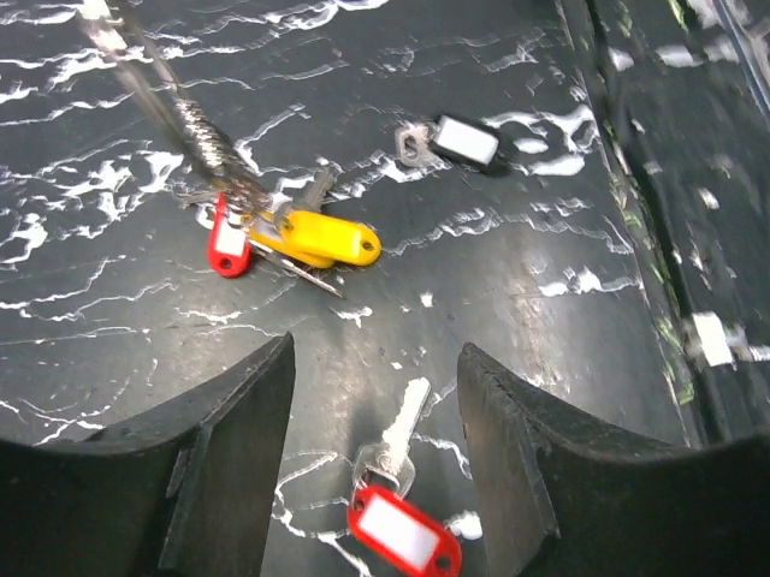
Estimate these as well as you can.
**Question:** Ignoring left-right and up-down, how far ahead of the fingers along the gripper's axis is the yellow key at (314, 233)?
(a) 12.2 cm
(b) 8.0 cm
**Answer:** (b)

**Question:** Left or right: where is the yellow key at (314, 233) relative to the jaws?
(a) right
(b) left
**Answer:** (b)

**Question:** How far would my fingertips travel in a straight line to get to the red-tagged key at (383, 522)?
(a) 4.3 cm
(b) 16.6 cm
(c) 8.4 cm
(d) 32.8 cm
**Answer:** (c)

